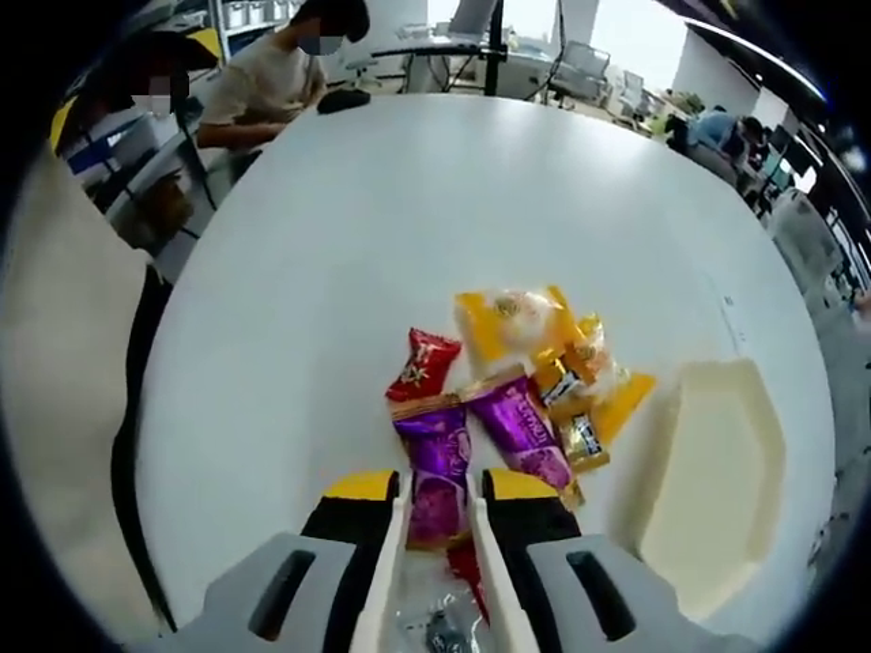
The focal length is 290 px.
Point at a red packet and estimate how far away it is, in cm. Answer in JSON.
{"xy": [433, 353], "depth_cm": 15.6}
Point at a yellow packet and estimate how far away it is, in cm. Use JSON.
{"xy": [506, 323], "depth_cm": 15.4}
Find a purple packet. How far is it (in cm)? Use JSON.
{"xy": [430, 425], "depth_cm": 13.5}
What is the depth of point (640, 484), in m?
0.127
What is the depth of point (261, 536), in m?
0.110
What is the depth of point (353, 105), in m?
0.372
